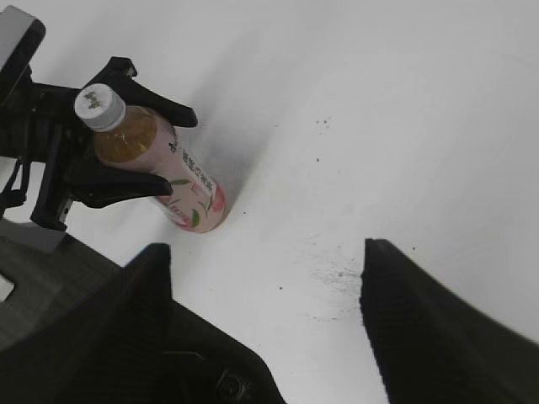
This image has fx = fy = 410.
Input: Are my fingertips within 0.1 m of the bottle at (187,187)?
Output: no
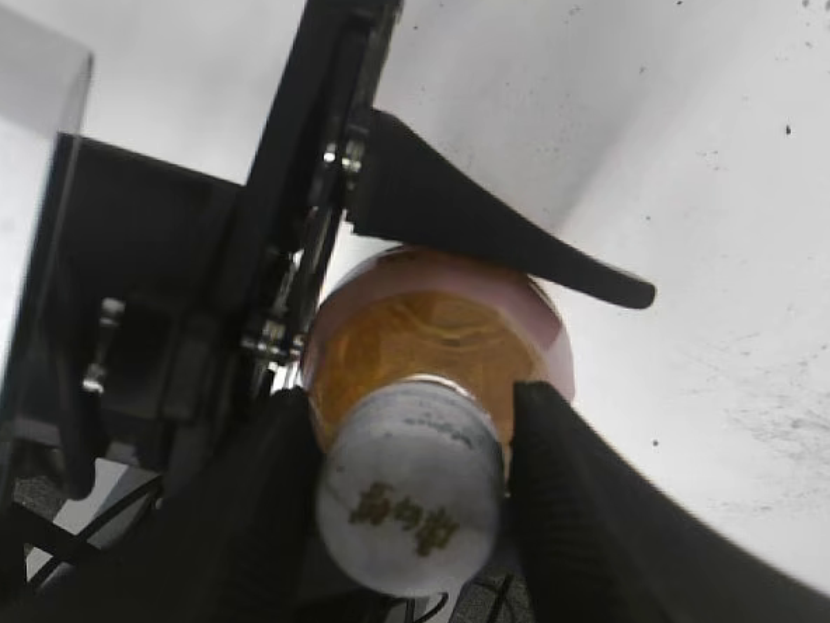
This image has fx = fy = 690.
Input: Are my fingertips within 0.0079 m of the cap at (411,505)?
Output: no
